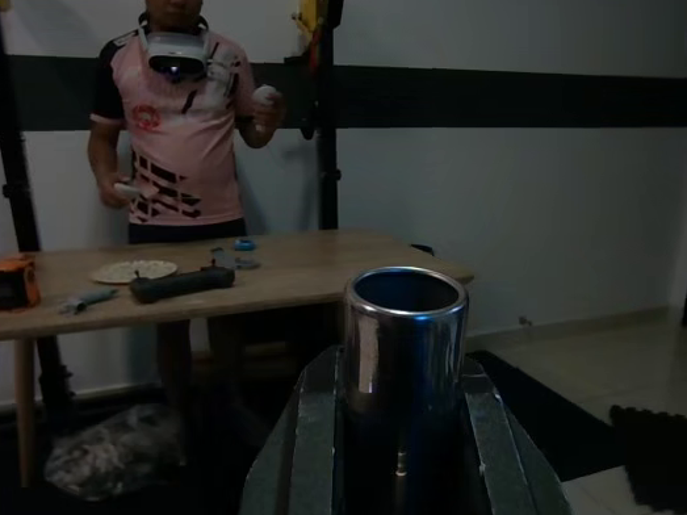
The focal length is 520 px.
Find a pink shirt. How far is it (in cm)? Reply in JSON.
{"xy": [180, 124], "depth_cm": 122.1}
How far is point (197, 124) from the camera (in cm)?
123.1
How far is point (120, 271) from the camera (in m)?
1.024
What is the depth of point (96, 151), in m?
1.271
